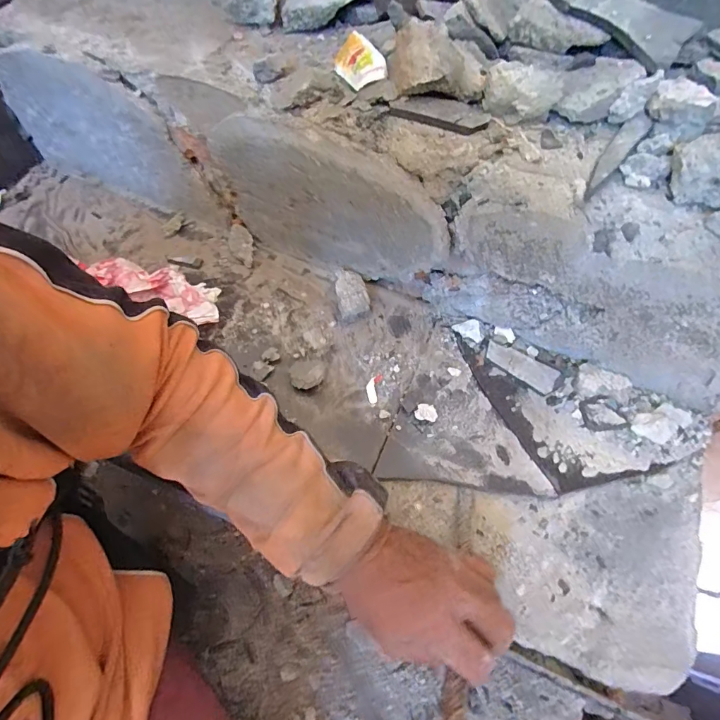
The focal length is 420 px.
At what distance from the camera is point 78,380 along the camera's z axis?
0.215m

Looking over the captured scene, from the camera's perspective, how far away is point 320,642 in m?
0.466

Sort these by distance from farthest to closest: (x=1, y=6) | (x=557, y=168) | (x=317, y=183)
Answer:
(x=1, y=6)
(x=317, y=183)
(x=557, y=168)

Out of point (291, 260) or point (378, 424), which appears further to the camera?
point (291, 260)

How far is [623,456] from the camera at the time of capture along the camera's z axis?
1.299 feet

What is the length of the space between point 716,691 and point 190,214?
238.8cm

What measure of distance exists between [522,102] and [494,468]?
31.7cm

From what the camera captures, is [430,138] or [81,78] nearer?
[430,138]

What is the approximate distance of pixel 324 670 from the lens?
45.4 cm

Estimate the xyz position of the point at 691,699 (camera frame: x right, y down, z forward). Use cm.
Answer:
(132.4, 135.5, 169.0)

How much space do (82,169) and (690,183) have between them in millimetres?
678

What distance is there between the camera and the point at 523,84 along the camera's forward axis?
1.152 ft

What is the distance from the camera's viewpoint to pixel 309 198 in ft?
1.385

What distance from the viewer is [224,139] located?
0.410m

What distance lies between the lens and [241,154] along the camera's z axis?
0.416 meters

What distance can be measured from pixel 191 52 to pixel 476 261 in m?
0.344

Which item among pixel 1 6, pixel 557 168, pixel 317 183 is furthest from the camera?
pixel 1 6

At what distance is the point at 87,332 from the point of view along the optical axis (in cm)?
22.3

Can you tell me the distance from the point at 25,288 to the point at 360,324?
0.320 metres

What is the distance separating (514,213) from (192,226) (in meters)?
0.397

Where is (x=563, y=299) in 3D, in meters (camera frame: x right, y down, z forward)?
(0.191, -0.056, 0.396)

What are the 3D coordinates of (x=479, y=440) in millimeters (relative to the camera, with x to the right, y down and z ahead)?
(115, 78, 406)

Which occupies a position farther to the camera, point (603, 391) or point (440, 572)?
point (603, 391)
